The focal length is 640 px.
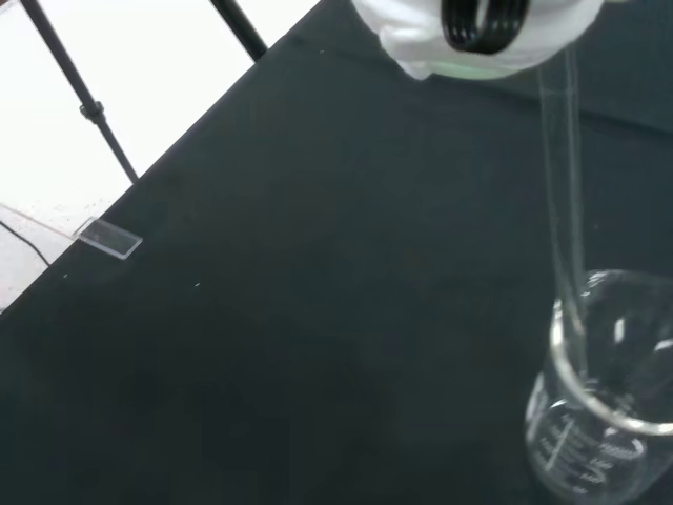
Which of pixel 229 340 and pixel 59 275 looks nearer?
pixel 229 340

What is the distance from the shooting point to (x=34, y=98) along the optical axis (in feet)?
6.076

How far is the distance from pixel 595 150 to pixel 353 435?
0.259 meters

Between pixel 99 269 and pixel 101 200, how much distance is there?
123.6 centimetres

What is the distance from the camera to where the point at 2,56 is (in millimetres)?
2004

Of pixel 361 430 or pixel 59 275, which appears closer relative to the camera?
pixel 361 430

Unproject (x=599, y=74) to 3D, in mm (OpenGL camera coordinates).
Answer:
(197, 136, -492)

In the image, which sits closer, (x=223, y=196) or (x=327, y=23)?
(x=223, y=196)

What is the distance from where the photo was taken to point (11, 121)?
1.799m

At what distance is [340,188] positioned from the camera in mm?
444

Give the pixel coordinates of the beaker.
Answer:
(604, 390)

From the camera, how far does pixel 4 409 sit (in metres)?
0.362

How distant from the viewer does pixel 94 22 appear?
201.3cm

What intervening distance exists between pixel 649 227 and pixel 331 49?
29.0 cm

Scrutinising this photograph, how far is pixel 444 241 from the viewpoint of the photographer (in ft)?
1.336

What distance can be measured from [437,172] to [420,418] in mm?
181

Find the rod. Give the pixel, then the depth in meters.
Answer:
[563,201], 0.419 meters

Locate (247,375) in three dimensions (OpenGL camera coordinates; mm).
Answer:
(-52, -68, -361)

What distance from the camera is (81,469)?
33.7 cm
